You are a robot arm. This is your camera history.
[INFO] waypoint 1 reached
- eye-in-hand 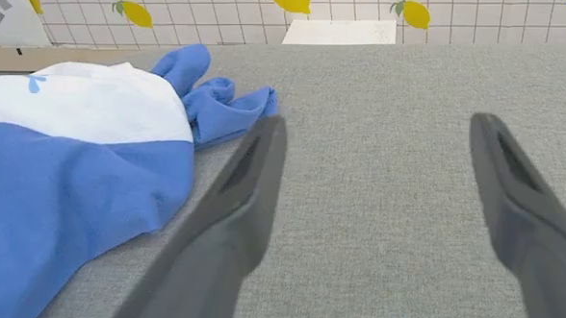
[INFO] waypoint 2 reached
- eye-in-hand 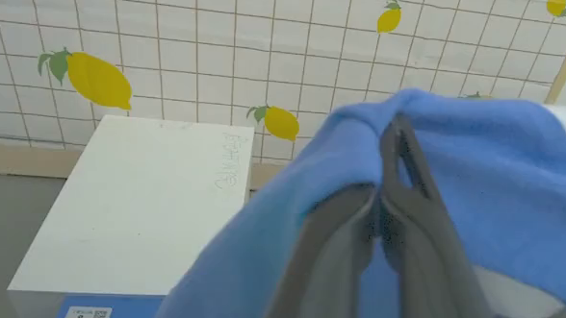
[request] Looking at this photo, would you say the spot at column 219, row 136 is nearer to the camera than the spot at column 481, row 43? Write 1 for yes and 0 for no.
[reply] 0
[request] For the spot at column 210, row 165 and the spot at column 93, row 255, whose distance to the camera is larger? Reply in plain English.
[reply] The spot at column 210, row 165, it's more distant.
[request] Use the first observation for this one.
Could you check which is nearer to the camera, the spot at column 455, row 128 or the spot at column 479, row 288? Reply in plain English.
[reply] That would be the spot at column 479, row 288.
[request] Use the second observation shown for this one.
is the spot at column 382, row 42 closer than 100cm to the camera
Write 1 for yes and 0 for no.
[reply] 1
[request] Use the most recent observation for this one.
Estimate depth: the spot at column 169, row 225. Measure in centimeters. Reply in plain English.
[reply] The spot at column 169, row 225 sits about 62.0cm away.
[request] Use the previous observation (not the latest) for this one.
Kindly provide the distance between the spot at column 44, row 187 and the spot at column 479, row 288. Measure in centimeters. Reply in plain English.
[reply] I'd say 22.6cm.
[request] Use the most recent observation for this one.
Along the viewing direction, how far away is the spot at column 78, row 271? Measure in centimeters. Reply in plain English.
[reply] I'd say 57.0cm.
